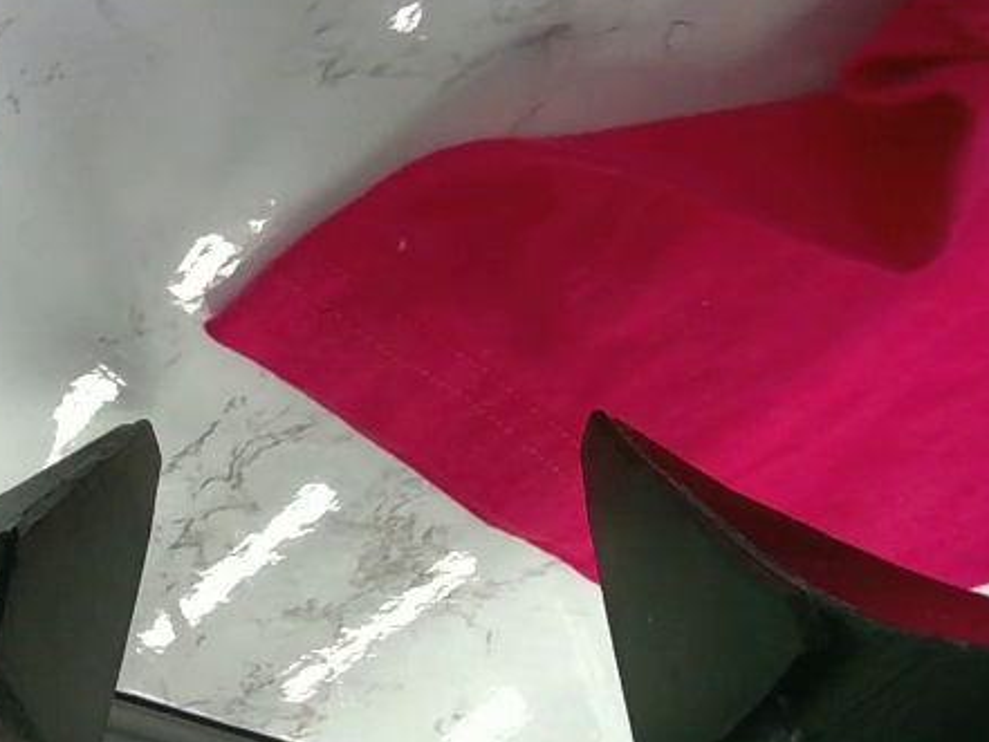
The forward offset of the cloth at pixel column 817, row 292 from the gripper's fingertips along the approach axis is 25 mm.
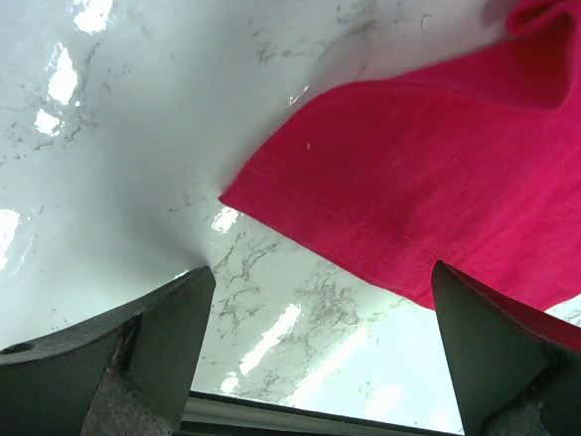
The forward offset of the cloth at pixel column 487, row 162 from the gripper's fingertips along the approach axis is 34 mm.
